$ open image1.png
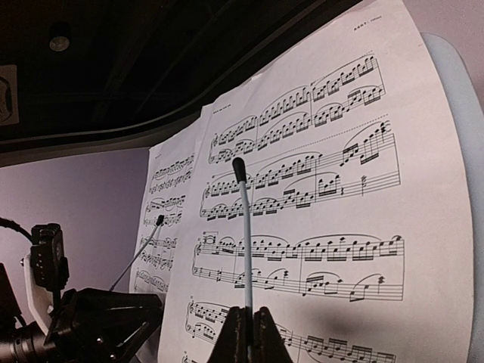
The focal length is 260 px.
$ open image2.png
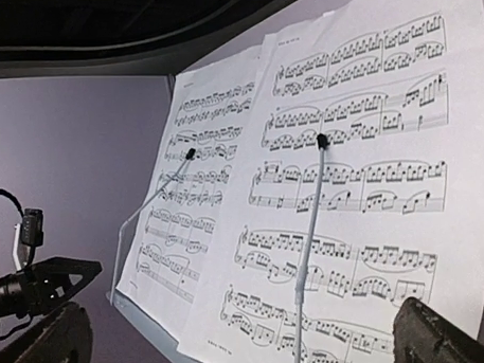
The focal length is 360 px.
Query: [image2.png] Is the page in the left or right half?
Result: Right
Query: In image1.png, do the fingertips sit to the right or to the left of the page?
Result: Left
